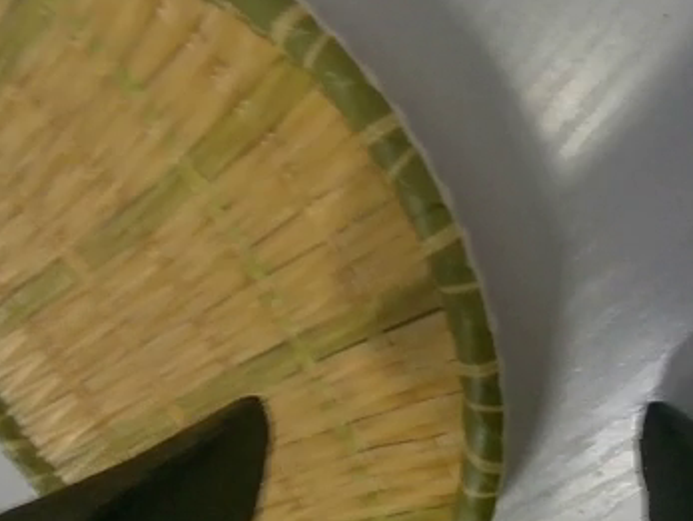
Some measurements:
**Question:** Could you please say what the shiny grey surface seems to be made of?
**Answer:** It seems to be made of metal.

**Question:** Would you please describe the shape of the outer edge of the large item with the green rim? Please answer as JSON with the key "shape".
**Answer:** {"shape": "round"}

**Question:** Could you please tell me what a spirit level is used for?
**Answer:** A spirit level is used to check whether a surface is perfectly horizontal or vertical.

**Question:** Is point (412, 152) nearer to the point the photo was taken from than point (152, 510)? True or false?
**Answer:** false

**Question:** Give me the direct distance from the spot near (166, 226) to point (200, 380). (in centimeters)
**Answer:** 3.9

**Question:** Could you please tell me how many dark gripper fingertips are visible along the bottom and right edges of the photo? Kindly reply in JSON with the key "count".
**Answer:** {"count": 2}

